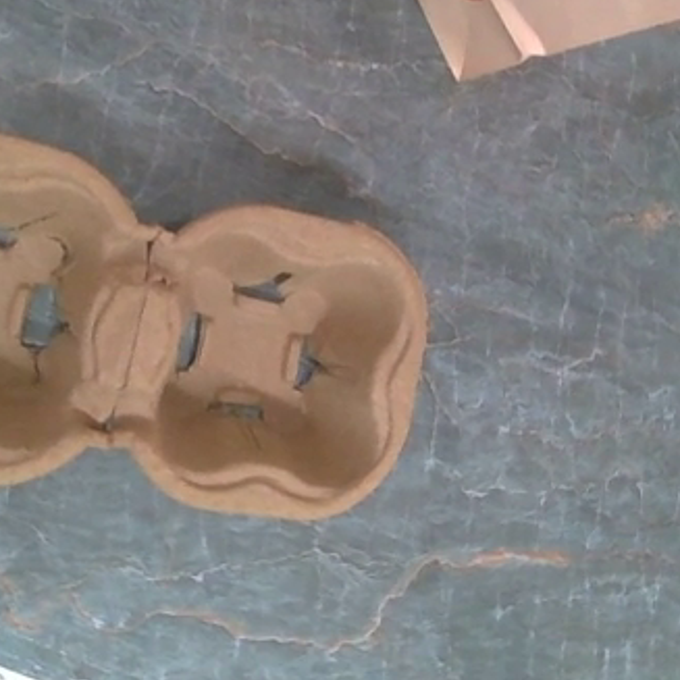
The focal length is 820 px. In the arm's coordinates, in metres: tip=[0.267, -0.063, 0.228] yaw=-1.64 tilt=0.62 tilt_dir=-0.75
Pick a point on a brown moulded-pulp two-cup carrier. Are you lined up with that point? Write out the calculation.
Brown moulded-pulp two-cup carrier: at (90, 319)
Where the gripper would land if it went straight down: (70, 375)
Gap right in the image ≈ 0.006 m
Gap up in the image ≈ 0.018 m
Image right, in the arm's axes = (cos(yaw), sin(yaw)) = (cos(-1.64), sin(-1.64)) = (-0.069, -0.998)
Image up, in the arm's axes = (-sin(yaw), cos(yaw)) = (0.998, -0.069)
Move = gap right * image right + gap up * image up = 0.006 * (-0.069, -0.998) + 0.018 * (0.998, -0.069) = (0.018, -0.007) m
Goal = tip + move = (0.267, -0.063) + (0.018, -0.007) = (0.285, -0.070) m
Length of the move = sqrt(0.018^2 + (-0.007)^2) = 0.019 m
Lined up (within 0.02 m)? 0.019 < 0.02, so yes
